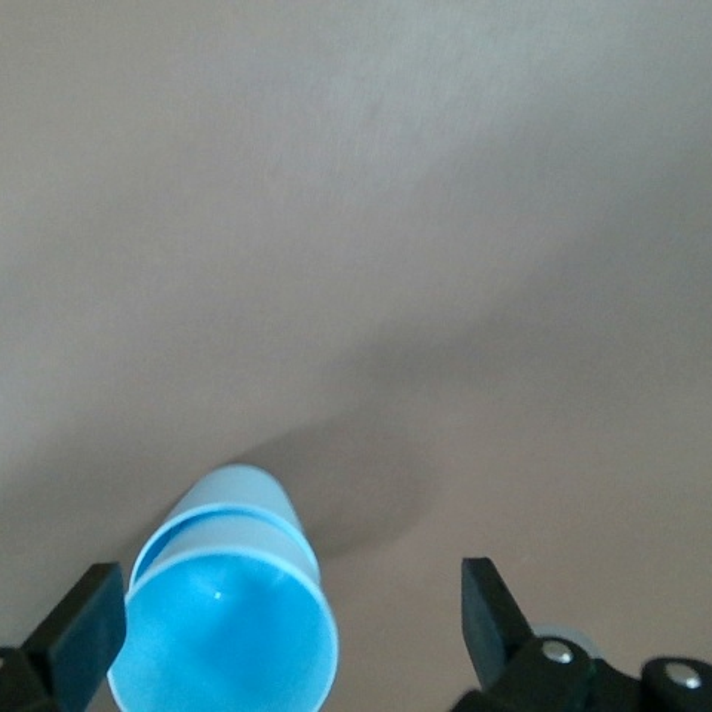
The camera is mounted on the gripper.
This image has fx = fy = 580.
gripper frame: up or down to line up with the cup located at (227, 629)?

Shift down.

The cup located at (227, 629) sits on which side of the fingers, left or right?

Confirmed: left.

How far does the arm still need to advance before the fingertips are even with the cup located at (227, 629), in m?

That'd be 0.085 meters.

